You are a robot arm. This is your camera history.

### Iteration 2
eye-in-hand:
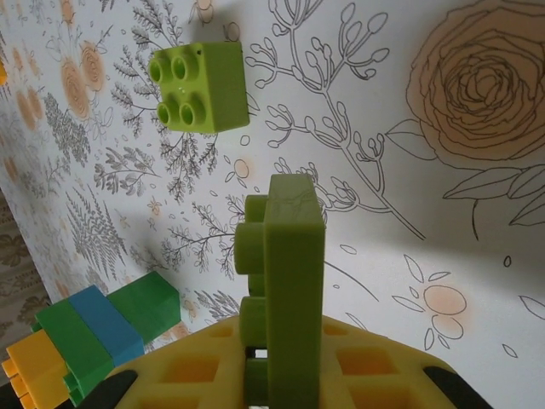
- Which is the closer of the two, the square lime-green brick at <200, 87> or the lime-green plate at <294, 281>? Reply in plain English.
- It's the lime-green plate.

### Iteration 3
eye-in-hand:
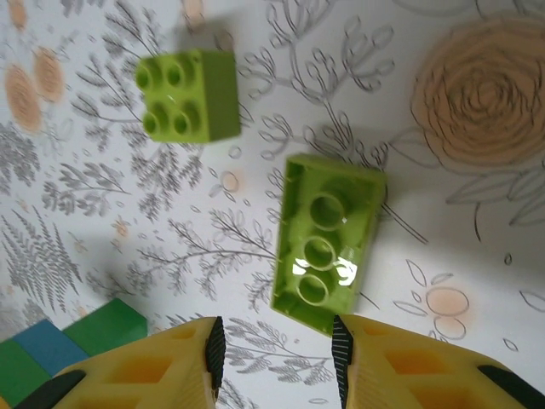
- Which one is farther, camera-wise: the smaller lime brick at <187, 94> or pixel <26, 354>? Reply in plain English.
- pixel <26, 354>
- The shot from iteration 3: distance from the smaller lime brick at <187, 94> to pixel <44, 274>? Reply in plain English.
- Approximately 10.4 in.
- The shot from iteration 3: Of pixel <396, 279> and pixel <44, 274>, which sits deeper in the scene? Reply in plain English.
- Pixel <44, 274> is deeper.

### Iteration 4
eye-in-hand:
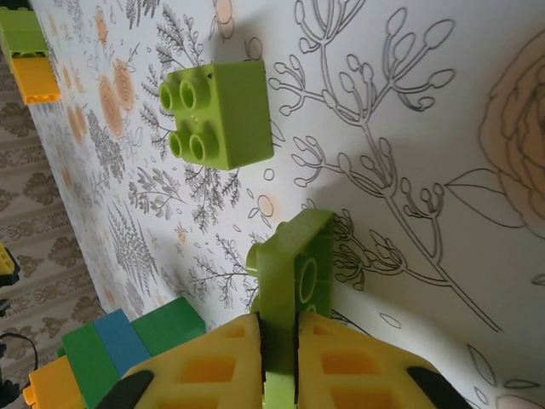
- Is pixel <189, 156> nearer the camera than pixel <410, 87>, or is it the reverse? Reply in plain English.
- Pixel <410, 87> is in front.
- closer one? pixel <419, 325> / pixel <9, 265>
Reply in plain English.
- That would be pixel <419, 325>.
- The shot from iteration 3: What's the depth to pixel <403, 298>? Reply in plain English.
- Close to 4.7 in.
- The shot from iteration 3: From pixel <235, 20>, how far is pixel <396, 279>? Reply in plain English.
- Roughly 4.3 in in a straight line.

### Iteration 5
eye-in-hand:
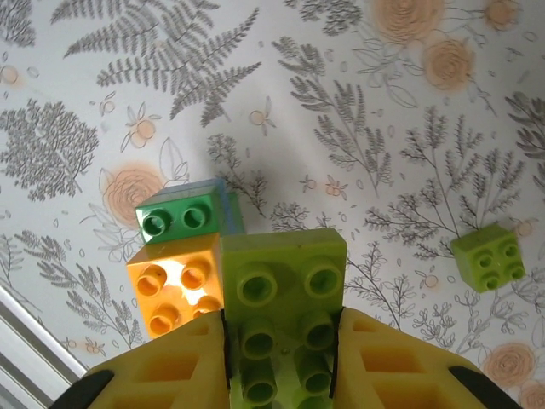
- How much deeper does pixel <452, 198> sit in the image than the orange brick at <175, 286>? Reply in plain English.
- About 3.6 in.
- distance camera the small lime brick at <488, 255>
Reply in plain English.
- It's roughly 7.8 in from the lens.
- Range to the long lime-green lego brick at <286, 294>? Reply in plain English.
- Around 3.3 in.
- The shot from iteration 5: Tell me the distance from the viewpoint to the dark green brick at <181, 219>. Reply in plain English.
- Depth: 5.2 in.
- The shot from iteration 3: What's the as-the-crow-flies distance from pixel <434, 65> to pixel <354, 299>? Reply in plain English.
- Just about 3.3 in.
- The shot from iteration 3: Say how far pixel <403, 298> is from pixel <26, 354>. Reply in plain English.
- About 7.9 in, straight-line.
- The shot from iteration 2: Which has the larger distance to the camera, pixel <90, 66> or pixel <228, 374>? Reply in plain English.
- Probably pixel <90, 66>.
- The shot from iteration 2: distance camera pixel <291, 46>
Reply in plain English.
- Its depth is about 4.4 in.
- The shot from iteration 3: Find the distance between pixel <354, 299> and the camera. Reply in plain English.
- It's 4.9 in away.
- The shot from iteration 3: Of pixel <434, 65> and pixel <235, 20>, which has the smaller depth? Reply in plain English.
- It looks like pixel <434, 65> is nearer.
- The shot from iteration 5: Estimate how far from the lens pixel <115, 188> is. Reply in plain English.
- Pixel <115, 188> sits about 8.2 in away.
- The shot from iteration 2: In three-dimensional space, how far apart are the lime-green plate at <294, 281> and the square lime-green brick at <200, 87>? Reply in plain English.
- Around 3.5 in, point to point.
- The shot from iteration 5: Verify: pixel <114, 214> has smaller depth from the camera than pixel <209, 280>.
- nope
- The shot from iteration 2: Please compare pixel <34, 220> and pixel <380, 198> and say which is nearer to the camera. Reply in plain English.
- Pixel <380, 198>, by the look of it.
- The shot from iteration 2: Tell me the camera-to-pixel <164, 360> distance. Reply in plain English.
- About 2.6 in from the camera.
